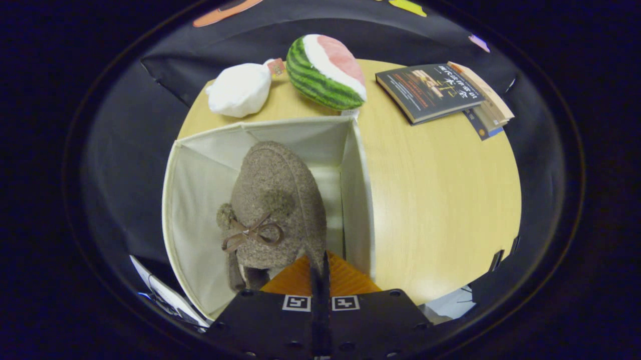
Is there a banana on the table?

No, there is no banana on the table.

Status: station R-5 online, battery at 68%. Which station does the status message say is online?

Station R-5

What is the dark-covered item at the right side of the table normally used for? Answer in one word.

Reading

From where the camera sits, does the table seen at 440,200 lie nearer than the spot at pixel 366,67? True or false?

True.

How far back from the lens is the point seen at 240,89? In millimetres, please.

Roughly 230 mm.

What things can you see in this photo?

I can see a round wooden table, a pale open box with a brown-grey plush toy in it, a watermelon-patterned plush, a white lumpy object, some books and a dark gripper with orange parts.

